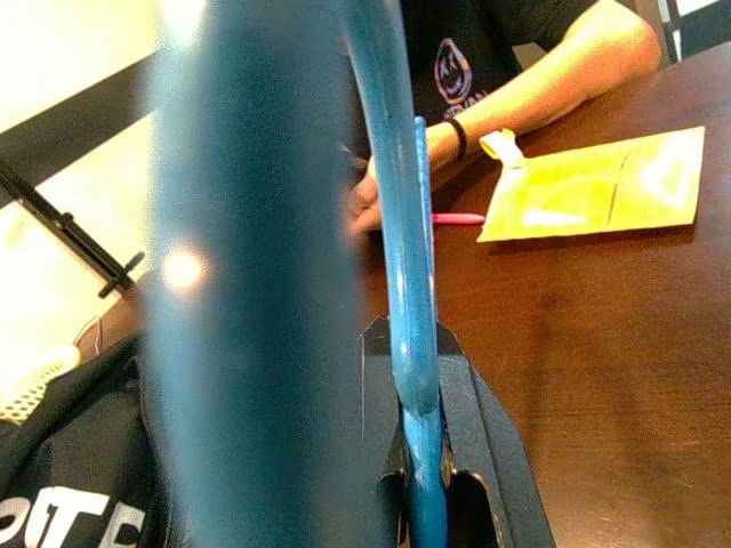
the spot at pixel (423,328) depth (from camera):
7 cm
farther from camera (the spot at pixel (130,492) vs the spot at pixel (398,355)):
the spot at pixel (130,492)
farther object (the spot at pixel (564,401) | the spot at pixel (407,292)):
the spot at pixel (564,401)
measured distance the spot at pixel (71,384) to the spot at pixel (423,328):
27 cm
